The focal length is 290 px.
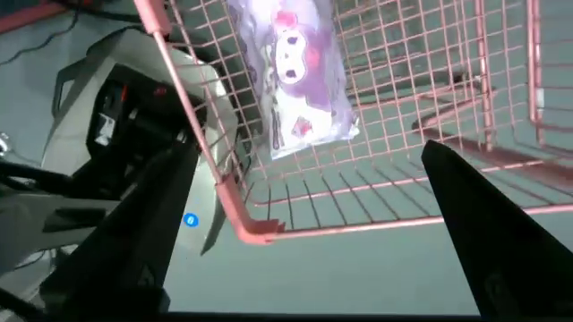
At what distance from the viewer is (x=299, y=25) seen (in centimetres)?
24.9

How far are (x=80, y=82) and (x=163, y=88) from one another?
0.24m

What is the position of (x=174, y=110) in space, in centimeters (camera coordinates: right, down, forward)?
(-32.8, -15.7, 86.2)

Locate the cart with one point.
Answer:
[206, 152]

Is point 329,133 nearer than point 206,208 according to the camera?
Yes

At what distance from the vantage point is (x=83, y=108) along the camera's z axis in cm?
85.0

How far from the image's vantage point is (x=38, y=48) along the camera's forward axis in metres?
1.01

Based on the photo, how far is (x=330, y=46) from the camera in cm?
26.9

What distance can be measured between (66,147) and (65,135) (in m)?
0.04

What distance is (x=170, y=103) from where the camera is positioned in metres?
0.85

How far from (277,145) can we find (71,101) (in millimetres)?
849

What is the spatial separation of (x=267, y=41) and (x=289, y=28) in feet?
0.08

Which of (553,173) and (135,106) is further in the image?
(135,106)

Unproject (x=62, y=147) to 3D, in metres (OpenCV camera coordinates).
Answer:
(-0.697, -0.052, 0.908)

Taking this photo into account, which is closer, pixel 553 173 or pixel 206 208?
pixel 553 173

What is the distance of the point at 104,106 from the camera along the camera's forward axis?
0.86m

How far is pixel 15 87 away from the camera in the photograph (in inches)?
42.76

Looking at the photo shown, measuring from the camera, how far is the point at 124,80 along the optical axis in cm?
81.6
